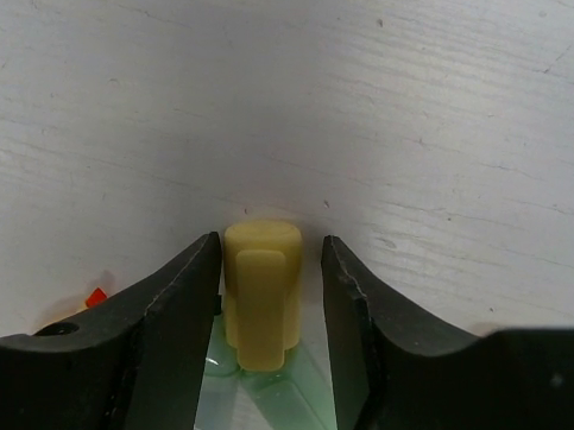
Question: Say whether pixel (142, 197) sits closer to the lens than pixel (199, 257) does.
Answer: no

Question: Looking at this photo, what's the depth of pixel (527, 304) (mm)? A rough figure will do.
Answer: about 155 mm

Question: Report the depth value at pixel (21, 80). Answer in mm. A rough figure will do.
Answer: about 134 mm

